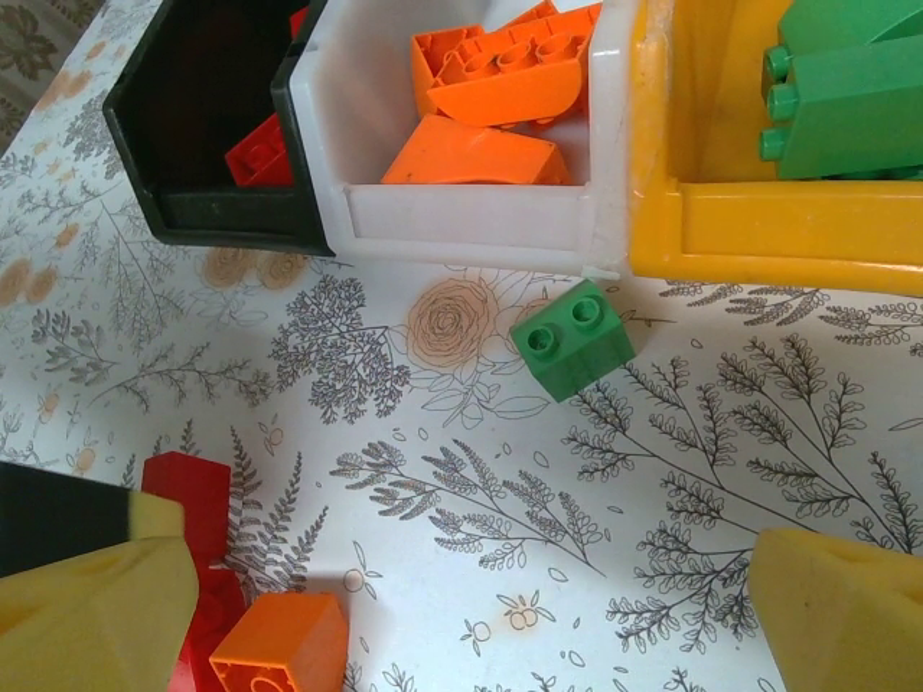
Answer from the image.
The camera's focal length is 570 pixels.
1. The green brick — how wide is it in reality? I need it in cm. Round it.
~3cm
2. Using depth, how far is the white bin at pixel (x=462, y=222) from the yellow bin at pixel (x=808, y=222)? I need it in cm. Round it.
~10cm
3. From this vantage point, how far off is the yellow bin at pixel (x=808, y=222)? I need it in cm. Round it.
~15cm
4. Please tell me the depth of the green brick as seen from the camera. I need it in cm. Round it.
~17cm
